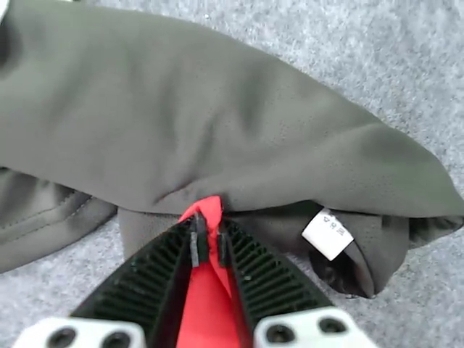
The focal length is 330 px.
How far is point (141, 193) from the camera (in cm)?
14.5
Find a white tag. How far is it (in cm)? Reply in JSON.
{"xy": [324, 232], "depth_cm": 13.3}
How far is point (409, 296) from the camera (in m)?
0.163
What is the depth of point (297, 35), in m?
0.153
